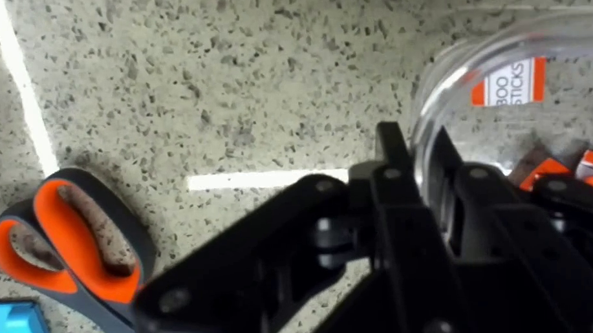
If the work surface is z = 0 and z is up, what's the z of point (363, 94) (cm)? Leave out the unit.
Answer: 0.0
